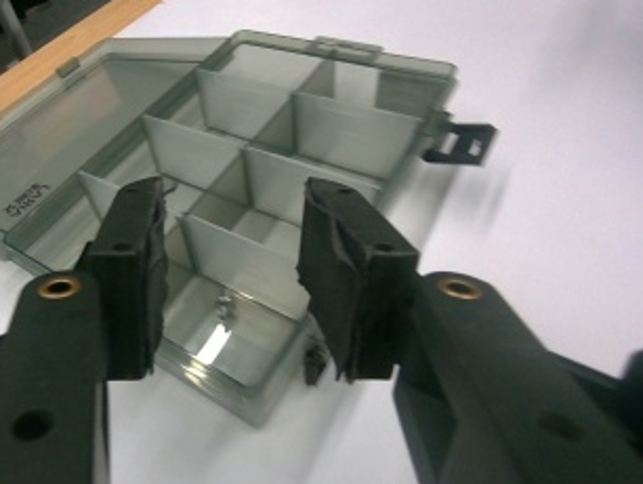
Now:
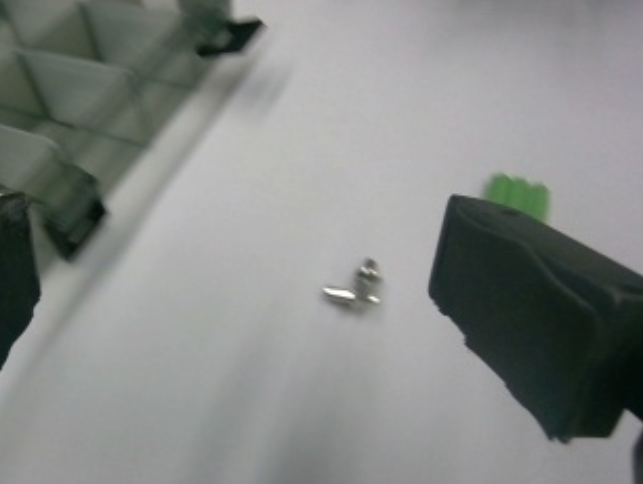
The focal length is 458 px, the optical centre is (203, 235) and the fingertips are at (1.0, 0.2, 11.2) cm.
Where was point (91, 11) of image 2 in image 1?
[300, 101]
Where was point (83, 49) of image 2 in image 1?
[285, 137]
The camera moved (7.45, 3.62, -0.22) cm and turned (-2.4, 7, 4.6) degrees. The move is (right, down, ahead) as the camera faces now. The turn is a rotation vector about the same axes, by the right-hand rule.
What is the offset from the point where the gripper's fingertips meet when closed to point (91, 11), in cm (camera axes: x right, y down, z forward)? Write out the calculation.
In image 1: (300, 101)
Lens distortion: small
With the camera's turn undone = (300, 101) rotated by (2.4, -7, -4.6) degrees = (232, 77)
Disparity in x = 232 − 91 = 141 px
Pixels from centre = 232 − 203 = 29 px
Depth = (focal length × move right − pixels from centre × move ahead) ÷ disparity = (458 × 7.45 − 29 × (-0.22)) ÷ 141 = (3412.1 − (-6.38)) ÷ 141 = 3418.48 ÷ 141 = 24.2 cm
Right of the camera = (x − centre x) × depth ÷ focal length = (91 − 203) × 24.2 ÷ 458 = -5.9 cm
Down from the camera = (y − centre y) × depth ÷ focal length = (11 − 235) × 24.2 ÷ 458 = -11.8 cm
From the fingertips = (right, down, depth) − fingertips = (-5.9, -11.8, 24.2) − (1.0, 0.2, 11.2) = (-6.9, -12.0, 13.0) cm
Would closing now pinch that exact spot? no
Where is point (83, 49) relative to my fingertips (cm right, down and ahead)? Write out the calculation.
In image 1: (285, 137)
Lens distortion: small
With the camera's turn undone = (285, 137) rotated by (2.4, -7, -4.6) degrees = (220, 114)
Disparity in x = 220 − 83 = 137 px
Pixels from centre = 220 − 203 = 17 px
Depth = (focal length × move right − pixels from centre × move ahead) ÷ disparity = (458 × 7.45 − 17 × (-0.22)) ÷ 137 = (3412.1 − (-3.74)) ÷ 137 = 3415.84 ÷ 137 = 24.9 cm
Right of the camera = (x − centre x) × depth ÷ focal length = (83 − 203) × 24.9 ÷ 458 = -6.5 cm
Down from the camera = (y − centre y) × depth ÷ focal length = (49 − 235) × 24.9 ÷ 458 = -10.1 cm
From the fingertips = (right, down, depth) − fingertips = (-6.5, -10.1, 24.9) − (1.0, 0.2, 11.2) = (-7.5, -10.3, 13.7) cm
Would closing now pinch that exact spot? no
